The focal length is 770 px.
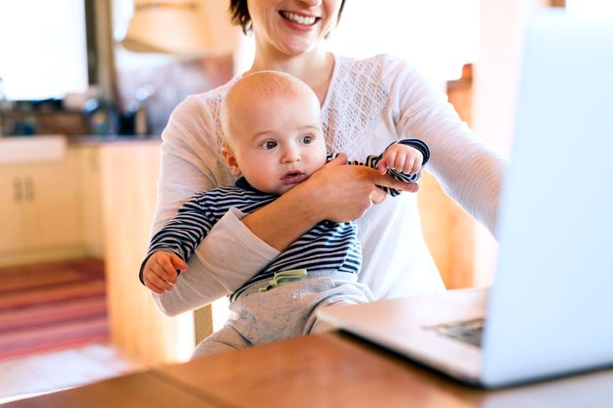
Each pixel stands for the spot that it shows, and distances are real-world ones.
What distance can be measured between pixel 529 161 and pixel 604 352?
0.67ft

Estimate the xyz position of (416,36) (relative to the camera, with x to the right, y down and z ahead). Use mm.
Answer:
(555, -844, 3850)

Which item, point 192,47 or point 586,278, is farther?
point 192,47

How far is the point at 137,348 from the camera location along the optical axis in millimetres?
3779

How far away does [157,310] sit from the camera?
11.6ft

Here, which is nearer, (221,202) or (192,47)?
(221,202)

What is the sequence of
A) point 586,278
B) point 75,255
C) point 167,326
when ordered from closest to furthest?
1. point 586,278
2. point 167,326
3. point 75,255

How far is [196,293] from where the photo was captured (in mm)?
1374

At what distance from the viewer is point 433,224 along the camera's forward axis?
3615 millimetres

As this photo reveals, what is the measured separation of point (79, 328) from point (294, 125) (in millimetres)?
3286

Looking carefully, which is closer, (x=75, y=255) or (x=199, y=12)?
(x=199, y=12)

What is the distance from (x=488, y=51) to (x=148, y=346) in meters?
2.09

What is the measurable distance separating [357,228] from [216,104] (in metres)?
0.40

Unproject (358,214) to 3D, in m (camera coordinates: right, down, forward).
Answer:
(0.08, 0.02, 1.24)

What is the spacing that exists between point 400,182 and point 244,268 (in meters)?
0.30

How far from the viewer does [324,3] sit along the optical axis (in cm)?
151

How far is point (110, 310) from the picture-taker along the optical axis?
3984 millimetres

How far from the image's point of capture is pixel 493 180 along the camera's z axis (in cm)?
128

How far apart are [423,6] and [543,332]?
3421 mm

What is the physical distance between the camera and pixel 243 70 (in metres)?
4.84

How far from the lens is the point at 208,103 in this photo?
1.55 meters

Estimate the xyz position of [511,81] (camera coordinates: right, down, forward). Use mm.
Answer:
(882, -528, 3299)

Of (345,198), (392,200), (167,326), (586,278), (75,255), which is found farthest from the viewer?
(75,255)
